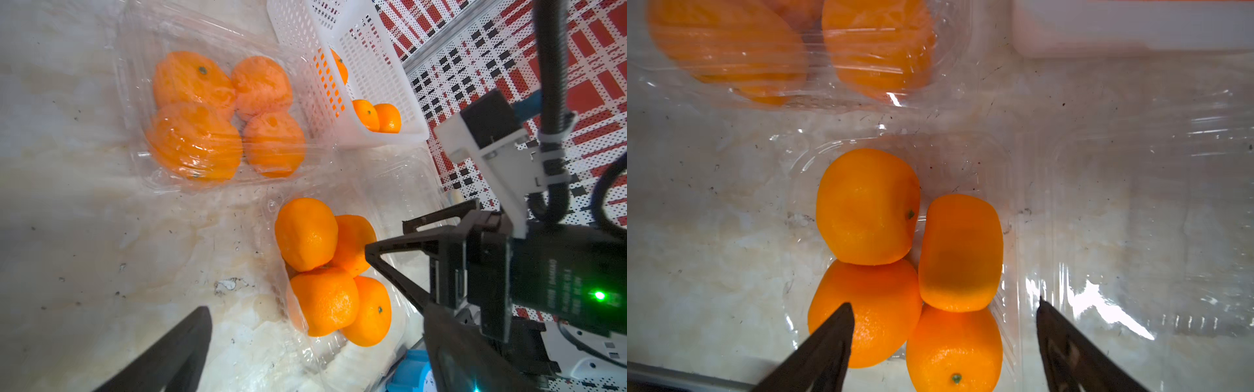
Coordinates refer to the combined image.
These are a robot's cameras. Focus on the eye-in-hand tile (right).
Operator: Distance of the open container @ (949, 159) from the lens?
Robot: ~19.7 cm
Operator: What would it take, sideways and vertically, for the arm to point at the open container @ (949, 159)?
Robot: 0.5 cm right and 2.5 cm up
